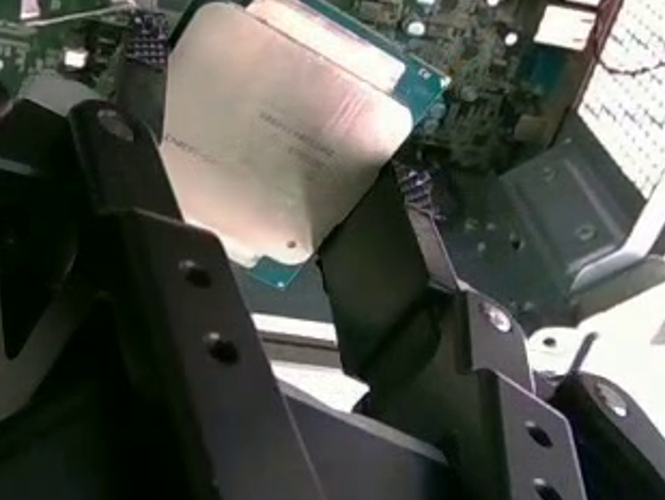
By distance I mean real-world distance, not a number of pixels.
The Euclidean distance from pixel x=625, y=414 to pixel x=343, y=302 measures 48 millimeters.
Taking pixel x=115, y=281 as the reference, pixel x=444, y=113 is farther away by 340 millimeters.
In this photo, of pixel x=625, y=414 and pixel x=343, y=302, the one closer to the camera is pixel x=625, y=414.
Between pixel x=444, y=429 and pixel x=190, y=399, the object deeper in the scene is pixel x=444, y=429.
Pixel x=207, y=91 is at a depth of 139 millimeters.
